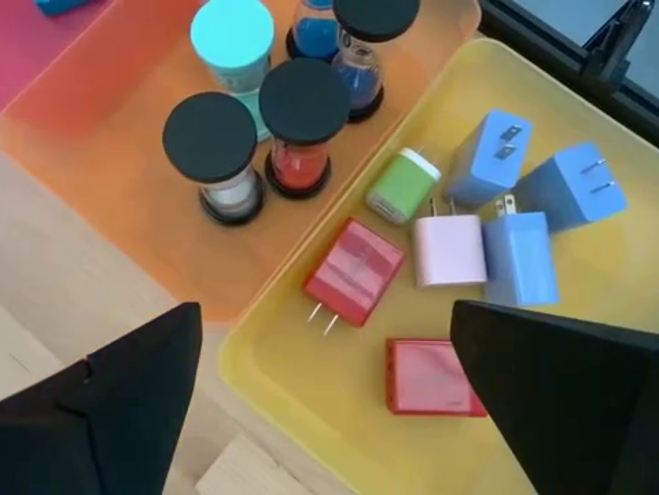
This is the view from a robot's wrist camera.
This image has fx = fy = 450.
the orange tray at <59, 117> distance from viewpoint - 29.1 cm
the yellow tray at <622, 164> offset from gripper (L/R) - 19.5 cm right
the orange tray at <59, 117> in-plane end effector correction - 16.2 cm left, 3.3 cm up
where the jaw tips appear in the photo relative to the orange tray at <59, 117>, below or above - below
